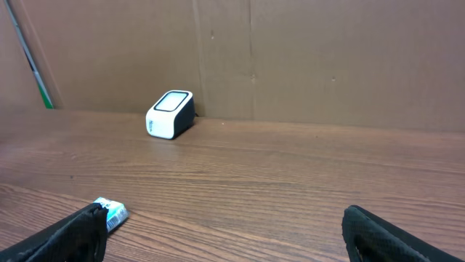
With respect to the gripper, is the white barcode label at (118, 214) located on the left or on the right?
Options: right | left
left
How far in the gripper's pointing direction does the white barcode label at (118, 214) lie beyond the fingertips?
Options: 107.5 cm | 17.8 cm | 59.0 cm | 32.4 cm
17.8 cm
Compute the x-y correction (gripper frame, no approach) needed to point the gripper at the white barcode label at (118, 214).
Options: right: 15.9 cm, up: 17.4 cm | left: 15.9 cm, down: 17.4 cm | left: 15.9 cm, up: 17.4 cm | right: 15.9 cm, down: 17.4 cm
left: 15.9 cm, down: 17.4 cm
